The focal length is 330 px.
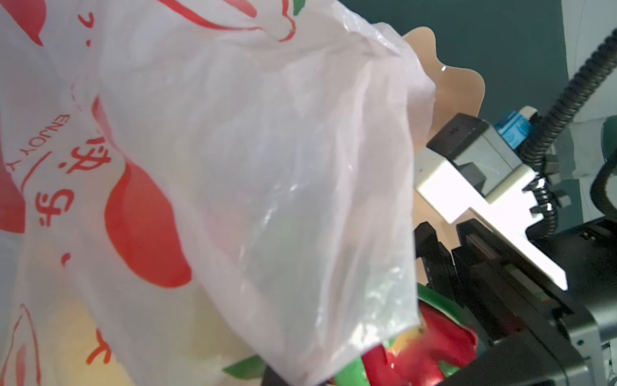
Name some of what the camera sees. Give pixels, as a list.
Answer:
- plastic bag [181, 130]

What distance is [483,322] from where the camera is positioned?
17.8cm

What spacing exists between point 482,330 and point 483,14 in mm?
496

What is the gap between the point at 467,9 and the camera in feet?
1.601

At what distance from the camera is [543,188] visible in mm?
174

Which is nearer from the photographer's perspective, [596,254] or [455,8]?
[596,254]

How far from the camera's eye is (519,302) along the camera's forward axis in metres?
0.166

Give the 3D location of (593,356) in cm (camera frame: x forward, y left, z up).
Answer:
(15.5, -12.3, -6.6)

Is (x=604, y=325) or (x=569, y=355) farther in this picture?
(x=604, y=325)

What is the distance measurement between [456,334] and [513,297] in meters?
0.032

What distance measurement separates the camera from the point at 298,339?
3.23 inches

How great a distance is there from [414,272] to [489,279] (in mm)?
100

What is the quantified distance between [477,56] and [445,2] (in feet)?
0.300

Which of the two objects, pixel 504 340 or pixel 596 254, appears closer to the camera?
pixel 504 340

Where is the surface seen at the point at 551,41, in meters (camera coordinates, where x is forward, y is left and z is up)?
(0.625, -0.443, 0.262)

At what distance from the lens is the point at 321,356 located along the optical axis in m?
0.080

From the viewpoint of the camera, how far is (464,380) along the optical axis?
14.8 cm

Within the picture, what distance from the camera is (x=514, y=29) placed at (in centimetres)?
55.7
